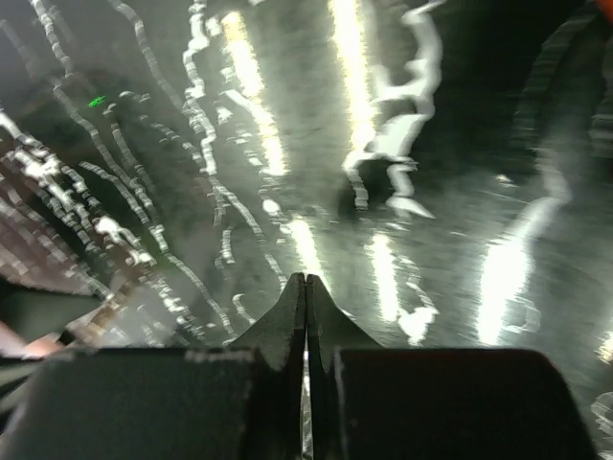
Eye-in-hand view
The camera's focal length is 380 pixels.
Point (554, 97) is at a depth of 87 millimetres.
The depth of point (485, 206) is 115 millimetres.
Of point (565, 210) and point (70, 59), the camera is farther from point (70, 59).
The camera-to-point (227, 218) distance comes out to 177 millimetres.
